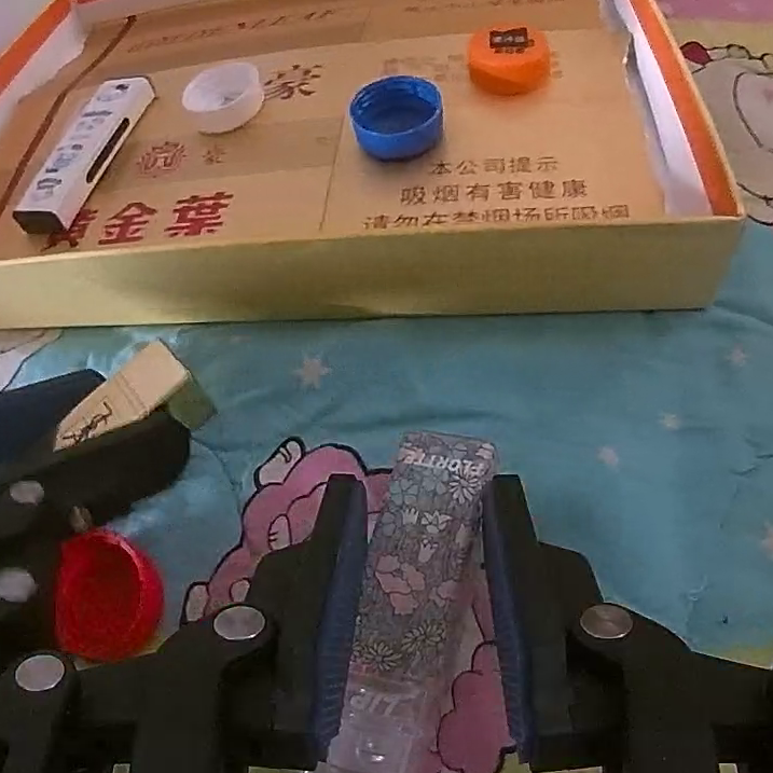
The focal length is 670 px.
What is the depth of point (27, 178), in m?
0.241
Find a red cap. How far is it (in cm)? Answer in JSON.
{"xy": [108, 583], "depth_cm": 13.3}
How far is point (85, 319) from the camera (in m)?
0.182
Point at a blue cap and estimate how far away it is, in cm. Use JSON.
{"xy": [396, 116], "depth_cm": 21.6}
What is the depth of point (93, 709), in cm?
6.1
